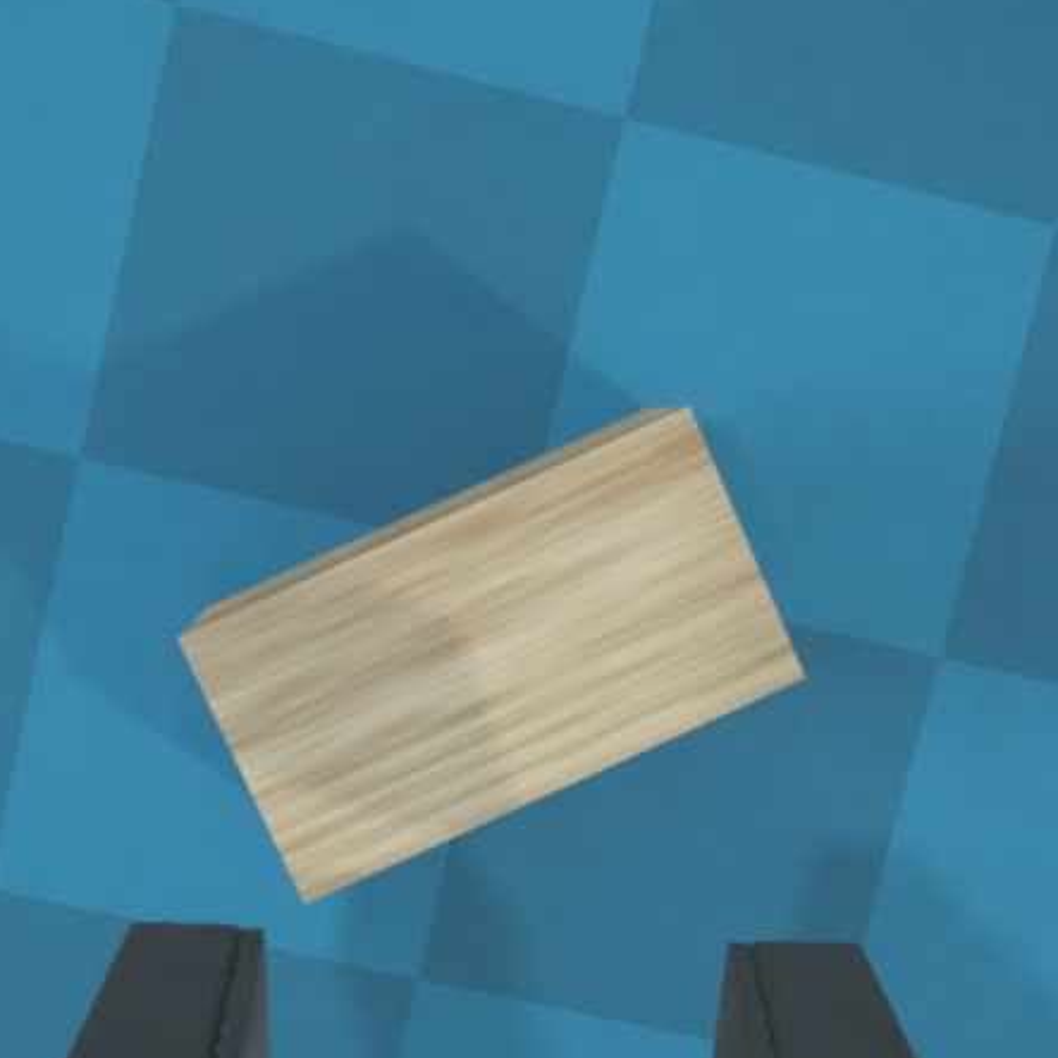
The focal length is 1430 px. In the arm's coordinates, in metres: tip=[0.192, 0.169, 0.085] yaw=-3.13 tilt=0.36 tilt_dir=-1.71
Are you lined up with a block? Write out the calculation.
Block: at (490, 648)
Spot straight below the gripper: (462, 847)
Gap right in the picture ≈ 0.000 m
Gap up in the picture ≈ 0.028 m
Picture right, in the arm's axes = (cos(yaw), sin(yaw)) = (cos(-3.13), sin(-3.13)) = (-1.000, -0.012)
Picture up, in the arm's axes = (-sin(yaw), cos(yaw)) = (0.012, -1.000)
Move = gap right × picture right + gap up × picture up = 0.000 × (-1.000, -0.012) + 0.028 × (0.012, -1.000) = (0.000, -0.028) m
Target = tip + move = (0.192, 0.169) + (0.000, -0.028) = (0.192, 0.141) m
Distance to move = √(0.000² + (-0.028)²) = 0.028 m
Lined up (within 0.02 m)? 0.028 ≥ 0.02, so no
